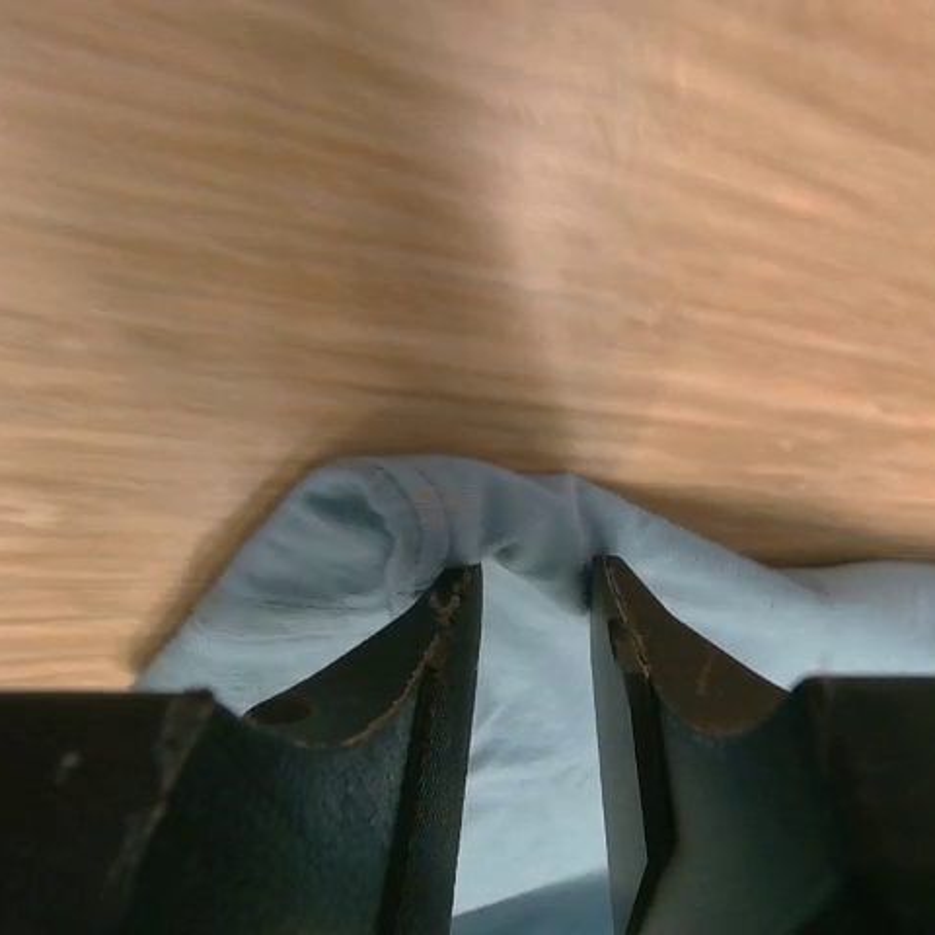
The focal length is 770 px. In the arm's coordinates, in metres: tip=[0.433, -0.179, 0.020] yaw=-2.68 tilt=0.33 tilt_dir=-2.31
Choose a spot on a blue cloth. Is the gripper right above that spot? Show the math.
Blue cloth: pixel (357, 540)
Spot straight below the gripper: (538, 562)
Gap right in the image ≈ -0.032 m
Gap up in the image ≈ 0.014 m
Image right, in the arm's axes = (cos(yaw), sin(yaw)) = (cos(-2.68), sin(-2.68)) = (-0.895, -0.445)
Image up, in the arm's axes = (-sin(yaw), cos(yaw)) = (0.445, -0.895)
Move = gap right * image right + gap up * image up = -0.032 * (-0.895, -0.445) + 0.014 * (0.445, -0.895) = (0.035, 0.002) m
Target = tip + move = (0.433, -0.179) + (0.035, 0.002) = (0.468, -0.177) m
Length of the move = sqrt(0.035^2 + 0.002^2) = 0.035 m
Lined up (within 0.02 m)? 0.035 >= 0.02, so no
